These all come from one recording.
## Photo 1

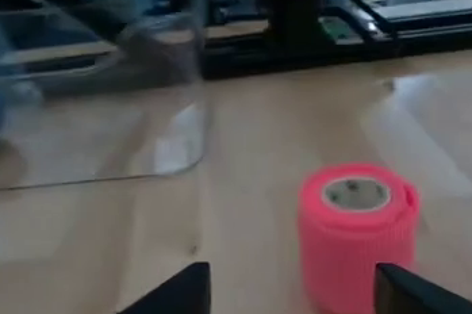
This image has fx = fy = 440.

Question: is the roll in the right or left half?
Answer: right

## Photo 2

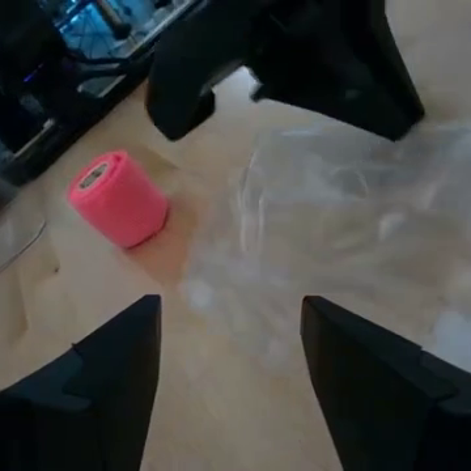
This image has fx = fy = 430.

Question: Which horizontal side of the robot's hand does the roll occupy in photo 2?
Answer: left

